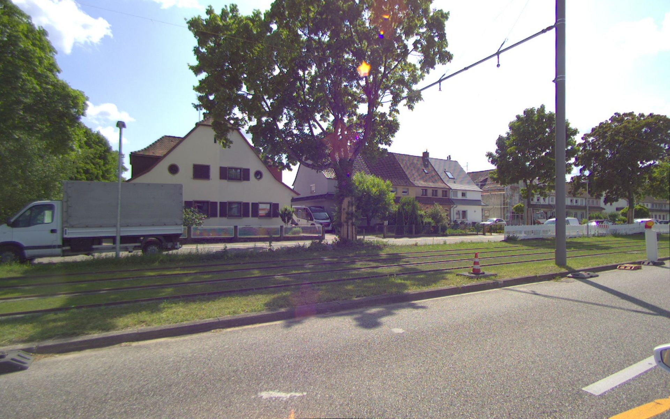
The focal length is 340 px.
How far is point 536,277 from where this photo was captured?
8988 millimetres

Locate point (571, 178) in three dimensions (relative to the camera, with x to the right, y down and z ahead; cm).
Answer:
(2591, -351, 3807)

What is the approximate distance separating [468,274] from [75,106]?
14.0 meters

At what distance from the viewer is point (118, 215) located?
1249cm

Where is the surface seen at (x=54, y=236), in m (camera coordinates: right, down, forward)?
(-9.56, 0.80, 11.62)

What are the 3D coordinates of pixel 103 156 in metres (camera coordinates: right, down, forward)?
(-26.60, -6.03, 39.02)

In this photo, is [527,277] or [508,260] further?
[508,260]

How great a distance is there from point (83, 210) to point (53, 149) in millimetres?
2393

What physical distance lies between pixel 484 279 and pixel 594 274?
3.90 meters

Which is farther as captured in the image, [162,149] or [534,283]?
[162,149]

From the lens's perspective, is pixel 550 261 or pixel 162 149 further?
pixel 162 149

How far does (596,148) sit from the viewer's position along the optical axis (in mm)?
38437

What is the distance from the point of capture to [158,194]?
43.3ft

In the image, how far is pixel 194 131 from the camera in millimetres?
26873

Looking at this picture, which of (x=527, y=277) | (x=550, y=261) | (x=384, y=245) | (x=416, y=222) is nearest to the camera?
(x=527, y=277)

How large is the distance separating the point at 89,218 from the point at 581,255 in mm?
18370

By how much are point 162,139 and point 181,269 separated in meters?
22.6

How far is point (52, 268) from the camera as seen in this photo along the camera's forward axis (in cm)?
997

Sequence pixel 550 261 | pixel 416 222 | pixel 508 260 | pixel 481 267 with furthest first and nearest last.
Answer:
pixel 416 222
pixel 508 260
pixel 550 261
pixel 481 267

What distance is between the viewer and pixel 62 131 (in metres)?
11.7

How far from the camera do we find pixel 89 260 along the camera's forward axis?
10611 millimetres

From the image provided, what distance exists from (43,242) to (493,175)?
27731 mm

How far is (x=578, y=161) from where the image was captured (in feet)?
122
